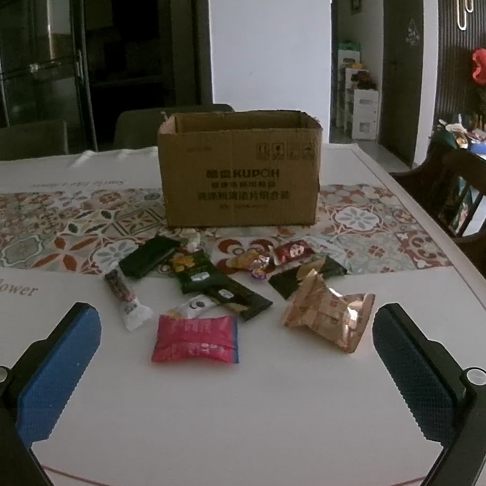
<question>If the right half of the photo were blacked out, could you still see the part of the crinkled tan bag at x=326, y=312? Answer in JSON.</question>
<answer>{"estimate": "no"}</answer>
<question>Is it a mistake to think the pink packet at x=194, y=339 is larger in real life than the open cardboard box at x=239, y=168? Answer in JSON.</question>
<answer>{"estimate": "yes"}</answer>
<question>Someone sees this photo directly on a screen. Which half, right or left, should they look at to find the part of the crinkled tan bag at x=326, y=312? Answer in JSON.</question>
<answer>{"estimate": "right"}</answer>
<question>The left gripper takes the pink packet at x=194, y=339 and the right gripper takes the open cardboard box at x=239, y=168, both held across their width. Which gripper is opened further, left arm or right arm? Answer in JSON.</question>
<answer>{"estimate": "right arm"}</answer>
